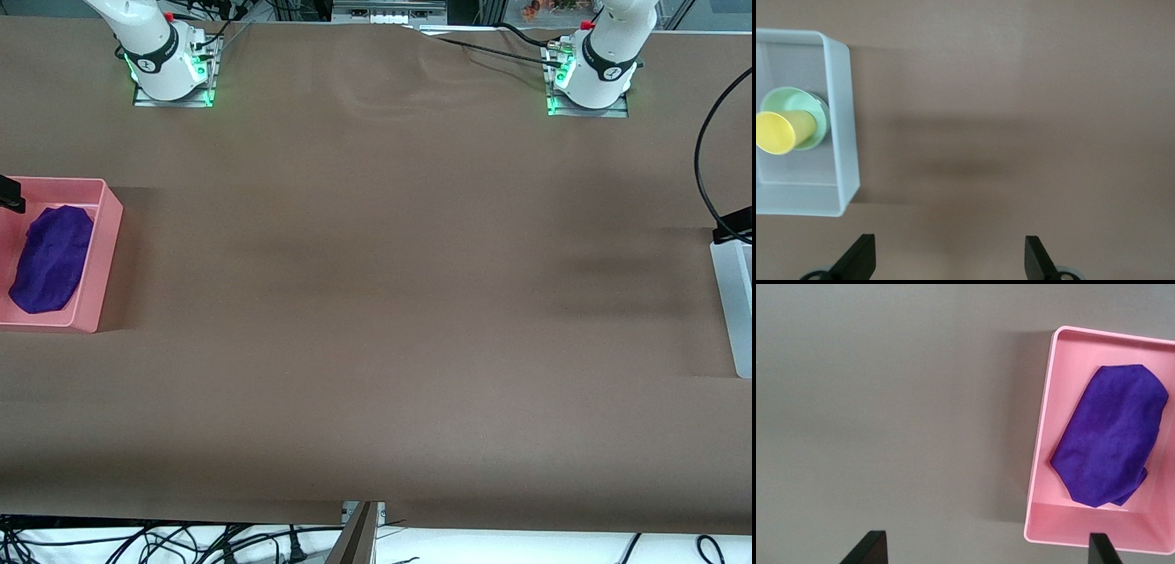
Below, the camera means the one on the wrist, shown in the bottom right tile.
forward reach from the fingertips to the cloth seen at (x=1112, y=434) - 400 mm
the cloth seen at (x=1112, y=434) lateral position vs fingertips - 177 mm to the right
